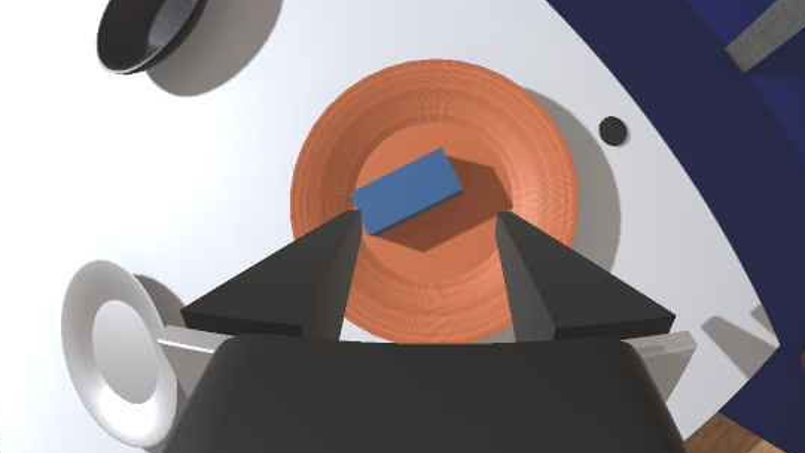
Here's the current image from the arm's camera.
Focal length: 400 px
Input: Quick one: in the hand's frame, is the bowl near (155, 8) up or down from the tool line, and how far? Use mm.
Output: Up 121 millimeters
Input: Would the coin near (612, 131) remain out ahead of the end effector after it moves 74 millimeters forward?
Output: Yes
Input: How big a vertical shift, in the tool frame, aims the gripper at the plate near (118, 353)? Use mm.
Output: Down 182 millimeters
